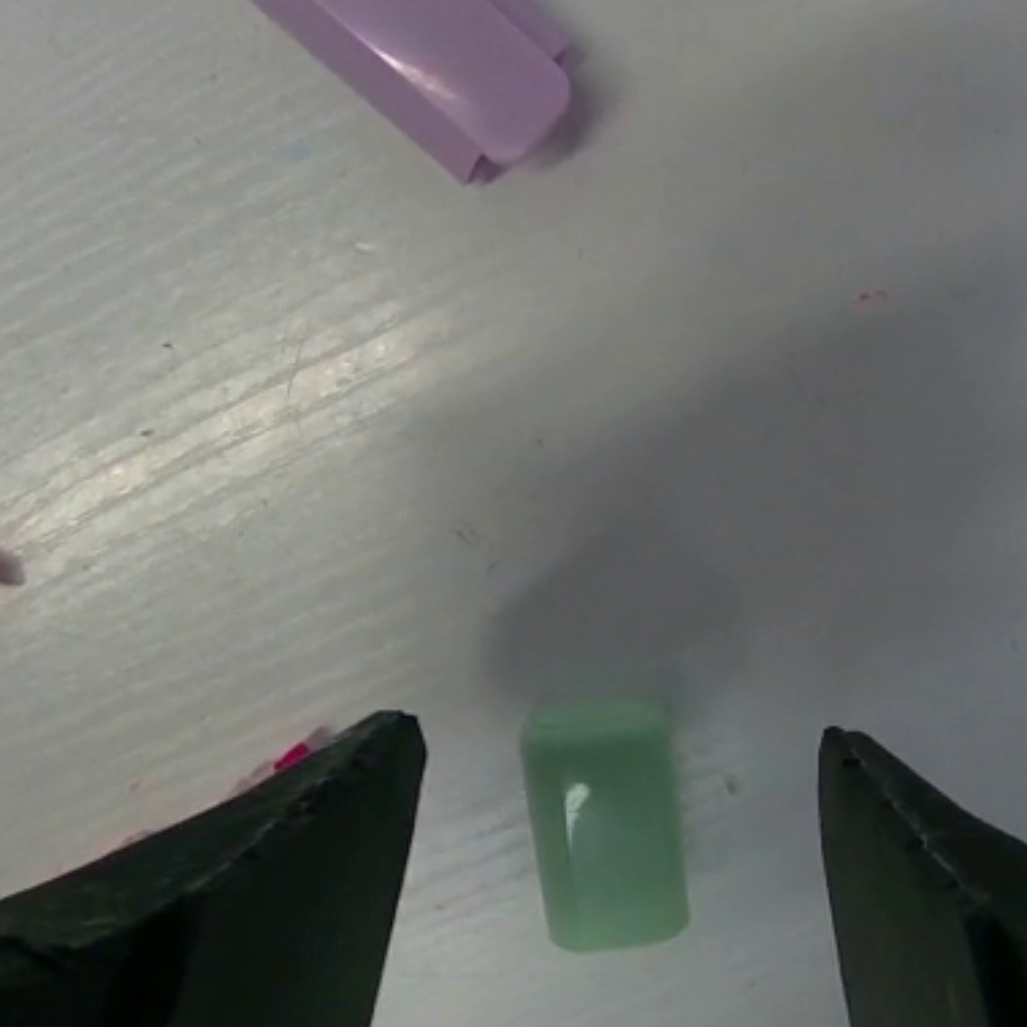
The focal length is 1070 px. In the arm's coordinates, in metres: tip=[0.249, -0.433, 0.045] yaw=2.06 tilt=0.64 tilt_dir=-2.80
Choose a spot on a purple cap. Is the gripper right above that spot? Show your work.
Purple cap: at (418, 50)
Spot straight below the gripper: (605, 702)
Offset right in the image ~ -0.023 m
Offset up in the image ~ 0.091 m
Image right, in the arm's axes = (cos(yaw), sin(yaw)) = (cos(2.06), sin(2.06)) = (-0.470, 0.883)
Image up, in the arm's axes = (-sin(yaw), cos(yaw)) = (-0.883, -0.470)
Move = offset right * image right + offset up * image up = -0.023 * (-0.470, 0.883) + 0.091 * (-0.883, -0.470) = (-0.070, -0.063) m
New position = tip + move = (0.249, -0.433) + (-0.070, -0.063) = (0.179, -0.496) m
Length of the move = sqrt((-0.070)**2 + (-0.063)**2) = 0.094 m
Lined up (within 0.02 m)? 0.094 >= 0.02, so no
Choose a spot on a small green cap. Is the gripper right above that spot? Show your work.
Small green cap: at (605, 825)
Spot straight below the gripper: (605, 702)
Offset right in the image ~ 0.000 m
Offset up in the image ~ -0.018 m
Image right, in the arm's axes = (cos(yaw), sin(yaw)) = (cos(2.06), sin(2.06)) = (-0.470, 0.883)
Image up, in the arm's axes = (-sin(yaw), cos(yaw)) = (-0.883, -0.470)
Move = offset right * image right + offset up * image up = 0.000 * (-0.470, 0.883) + (-0.018) * (-0.883, -0.470) = (0.016, 0.008) m
New position = tip + move = (0.249, -0.433) + (0.016, 0.008) = (0.265, -0.425) m
Length of the move = sqrt(0.016**2 + 0.008**2) = 0.018 m
Lined up (within 0.02 m)? 0.018 < 0.02, so yes
